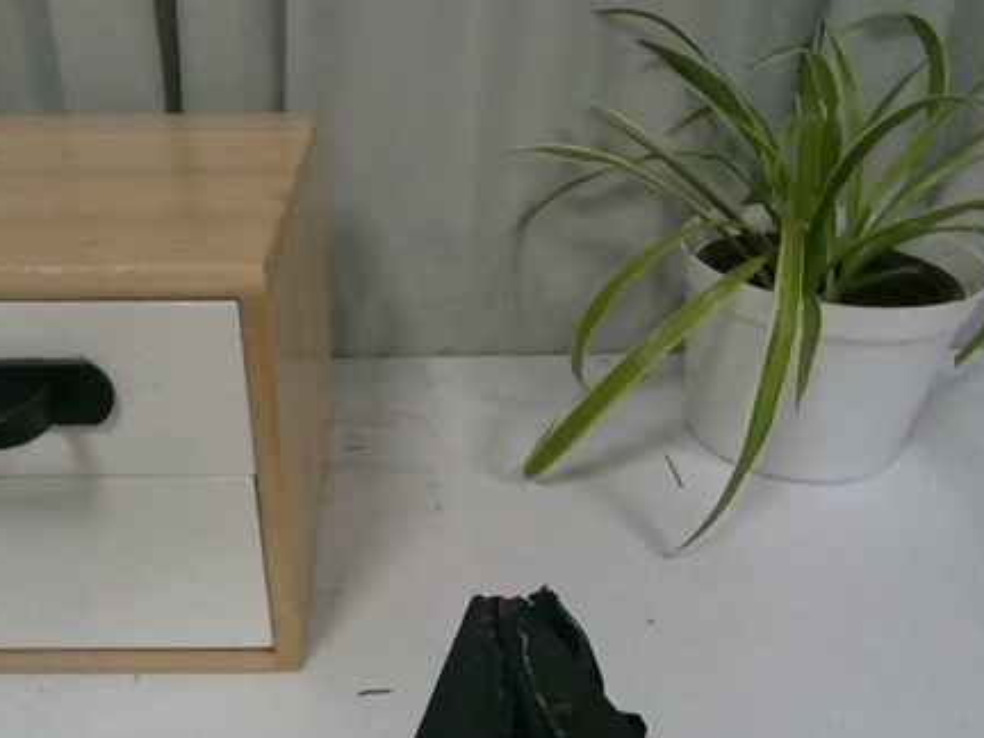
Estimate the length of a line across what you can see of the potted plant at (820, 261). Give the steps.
True size ≈ 28.7 cm
Opposite edges: (820, 26), (820, 479)
Size in pixels = 479 - 26 = 453 px
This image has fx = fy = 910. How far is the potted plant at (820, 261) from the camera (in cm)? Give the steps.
Distance = focal length · true size / size in pixels = 910 · 28.7 / 453 = 57.7 cm
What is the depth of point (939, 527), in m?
0.534
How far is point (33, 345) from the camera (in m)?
0.344
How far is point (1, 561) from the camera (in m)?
0.399
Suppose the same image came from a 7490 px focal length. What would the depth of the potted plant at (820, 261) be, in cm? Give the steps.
Distance = focal length · true size / size in pixels = 7490 · 28.7 / 453 = 474.5 cm
